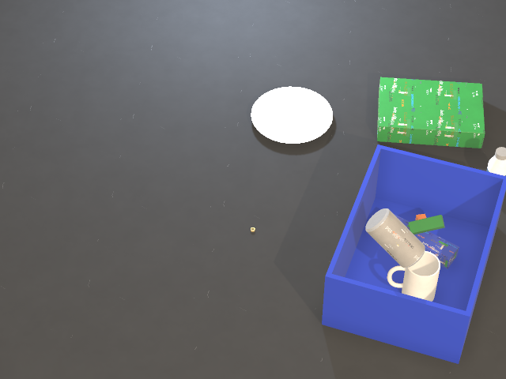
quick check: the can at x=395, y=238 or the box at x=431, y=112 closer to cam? can
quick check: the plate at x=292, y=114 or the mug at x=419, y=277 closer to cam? mug
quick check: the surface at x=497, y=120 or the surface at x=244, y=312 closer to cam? surface at x=244, y=312
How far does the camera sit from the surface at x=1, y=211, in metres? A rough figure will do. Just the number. 2.6
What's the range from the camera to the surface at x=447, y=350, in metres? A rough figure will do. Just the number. 2.3
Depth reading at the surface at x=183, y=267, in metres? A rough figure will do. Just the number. 2.5
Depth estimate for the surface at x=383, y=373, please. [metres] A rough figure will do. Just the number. 2.3
